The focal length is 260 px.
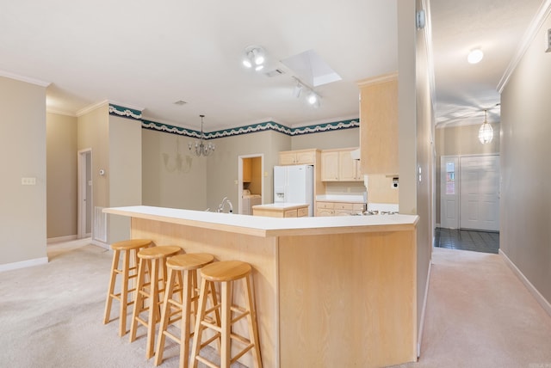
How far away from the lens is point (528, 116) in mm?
2717

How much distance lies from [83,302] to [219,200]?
420cm

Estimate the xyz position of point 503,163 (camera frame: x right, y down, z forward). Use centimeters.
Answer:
(320, -28, 363)

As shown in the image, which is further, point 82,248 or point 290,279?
point 82,248

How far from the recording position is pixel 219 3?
2.14 metres

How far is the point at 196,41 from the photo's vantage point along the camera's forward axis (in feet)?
8.80

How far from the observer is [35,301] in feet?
8.23

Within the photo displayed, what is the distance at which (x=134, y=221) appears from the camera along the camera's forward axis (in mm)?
2441

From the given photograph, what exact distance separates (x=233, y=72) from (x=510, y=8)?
288 centimetres

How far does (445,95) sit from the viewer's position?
4.50 metres

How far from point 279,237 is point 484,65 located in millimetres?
3808

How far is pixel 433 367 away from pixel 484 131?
221 inches

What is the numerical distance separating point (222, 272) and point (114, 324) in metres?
1.35

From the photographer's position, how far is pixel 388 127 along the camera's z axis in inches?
105

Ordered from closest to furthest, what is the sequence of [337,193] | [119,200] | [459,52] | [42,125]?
[459,52] → [42,125] → [119,200] → [337,193]

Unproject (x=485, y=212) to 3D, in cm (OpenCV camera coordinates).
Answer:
(497, 68, 612)

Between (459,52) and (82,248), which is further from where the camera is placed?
(82,248)

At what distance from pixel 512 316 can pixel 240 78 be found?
154 inches

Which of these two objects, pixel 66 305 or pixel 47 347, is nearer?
pixel 47 347

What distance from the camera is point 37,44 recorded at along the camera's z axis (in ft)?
9.00

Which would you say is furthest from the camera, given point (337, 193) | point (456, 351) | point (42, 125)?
point (337, 193)

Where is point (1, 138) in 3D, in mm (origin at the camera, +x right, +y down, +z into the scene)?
(-3577, -590, 3369)

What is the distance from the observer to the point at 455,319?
7.22ft
